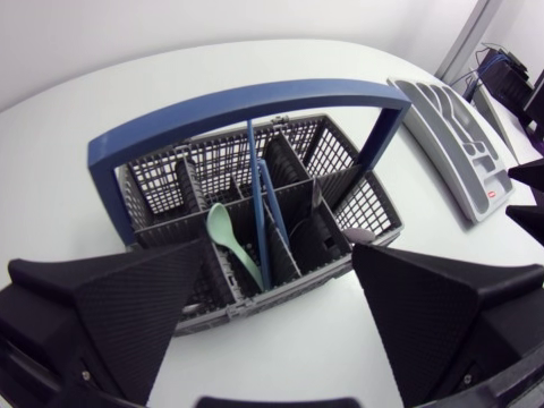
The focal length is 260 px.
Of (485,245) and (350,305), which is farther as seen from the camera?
(485,245)

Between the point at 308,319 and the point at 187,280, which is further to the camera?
the point at 308,319

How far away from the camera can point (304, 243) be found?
9.78 inches

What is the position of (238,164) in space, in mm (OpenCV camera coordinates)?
(-37, -43, 282)

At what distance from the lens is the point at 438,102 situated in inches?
19.73

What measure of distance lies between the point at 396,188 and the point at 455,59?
0.69 meters

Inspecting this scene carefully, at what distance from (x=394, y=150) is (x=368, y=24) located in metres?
0.55

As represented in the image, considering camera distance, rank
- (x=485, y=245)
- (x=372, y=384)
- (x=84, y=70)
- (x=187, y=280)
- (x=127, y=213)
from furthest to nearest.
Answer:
(x=84, y=70) → (x=485, y=245) → (x=372, y=384) → (x=127, y=213) → (x=187, y=280)

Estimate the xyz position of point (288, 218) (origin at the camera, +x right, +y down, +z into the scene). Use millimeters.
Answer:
(16, 14, 252)

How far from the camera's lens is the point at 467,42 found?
55.1cm

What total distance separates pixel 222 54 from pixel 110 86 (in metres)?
0.26

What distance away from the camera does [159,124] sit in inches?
3.86

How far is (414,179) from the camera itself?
16.14 inches

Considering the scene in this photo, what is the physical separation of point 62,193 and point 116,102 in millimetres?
197

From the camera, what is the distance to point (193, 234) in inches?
7.85

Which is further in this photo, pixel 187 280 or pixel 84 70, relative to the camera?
pixel 84 70

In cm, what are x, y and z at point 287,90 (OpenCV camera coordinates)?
(0.7, -5.5, 11.6)

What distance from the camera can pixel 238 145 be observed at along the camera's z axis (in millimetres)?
264

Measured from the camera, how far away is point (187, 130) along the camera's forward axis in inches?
4.01

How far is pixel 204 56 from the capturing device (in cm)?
48.6

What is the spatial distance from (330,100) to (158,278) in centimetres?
11.5

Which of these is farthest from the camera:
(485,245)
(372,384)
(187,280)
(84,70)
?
(84,70)

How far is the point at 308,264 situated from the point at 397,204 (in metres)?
0.21
